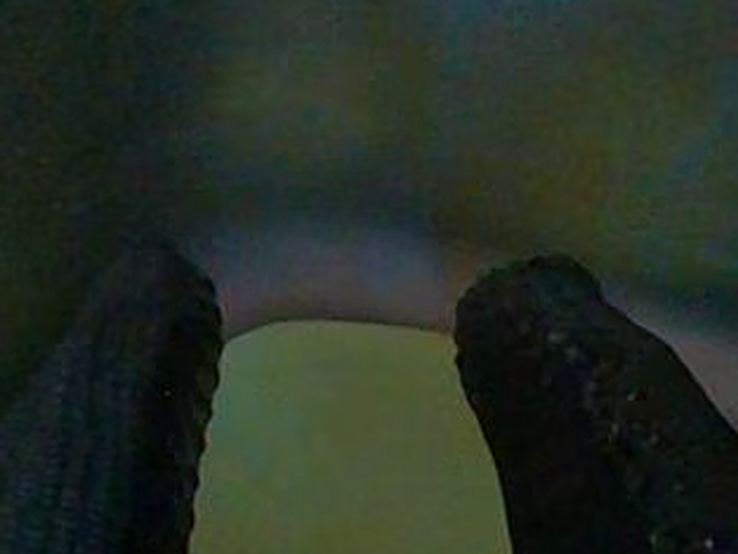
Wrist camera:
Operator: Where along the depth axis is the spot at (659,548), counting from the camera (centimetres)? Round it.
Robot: 7cm
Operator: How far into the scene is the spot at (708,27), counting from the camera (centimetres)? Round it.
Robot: 33cm
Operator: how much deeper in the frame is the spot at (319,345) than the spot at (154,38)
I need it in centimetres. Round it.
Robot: 8cm
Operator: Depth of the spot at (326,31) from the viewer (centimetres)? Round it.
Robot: 33cm
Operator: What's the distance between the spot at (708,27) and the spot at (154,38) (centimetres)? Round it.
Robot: 19cm
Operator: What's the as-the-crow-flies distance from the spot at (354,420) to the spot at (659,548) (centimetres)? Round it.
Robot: 28cm
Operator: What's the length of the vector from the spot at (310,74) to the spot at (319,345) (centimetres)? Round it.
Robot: 10cm
